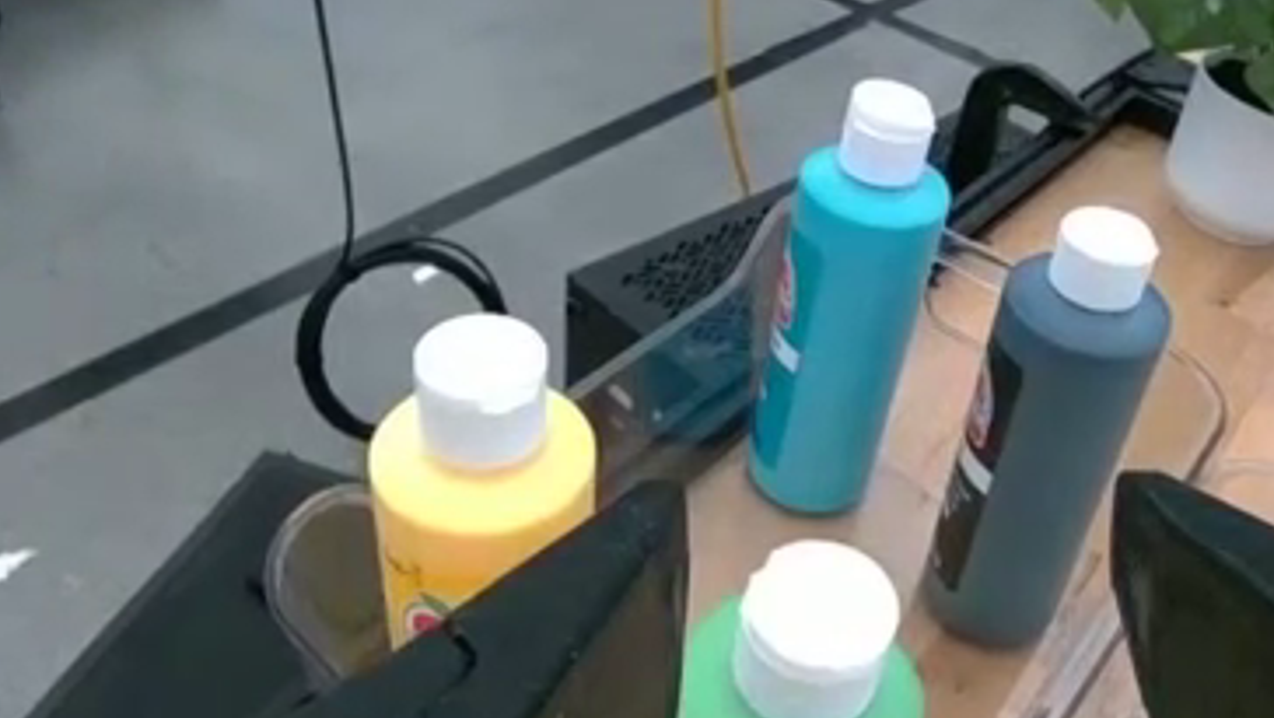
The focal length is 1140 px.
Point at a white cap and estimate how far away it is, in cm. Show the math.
Location: (820, 611)
Endpoints: (742, 612), (884, 660)
Size in the image = √((884 − 742)² + (660 − 612)²) = 150 px
Physical size ≈ 2.6 cm
Distance = focal length × physical size / size in the image = 1140 × 2.6 / 150 = 19.8 cm
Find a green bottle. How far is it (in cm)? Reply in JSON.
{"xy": [803, 691], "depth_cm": 19.4}
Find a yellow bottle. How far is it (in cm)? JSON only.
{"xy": [484, 446], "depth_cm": 23.3}
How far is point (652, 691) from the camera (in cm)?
9.0
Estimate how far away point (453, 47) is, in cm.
251.5
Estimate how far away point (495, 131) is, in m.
2.263
